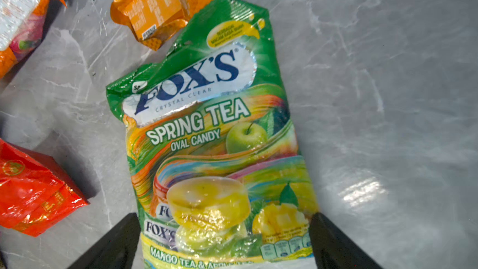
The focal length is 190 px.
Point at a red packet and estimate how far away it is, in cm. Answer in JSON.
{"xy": [29, 194], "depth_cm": 15.6}
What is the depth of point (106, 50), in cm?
17.0
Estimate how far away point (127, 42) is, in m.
0.164
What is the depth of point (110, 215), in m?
0.172
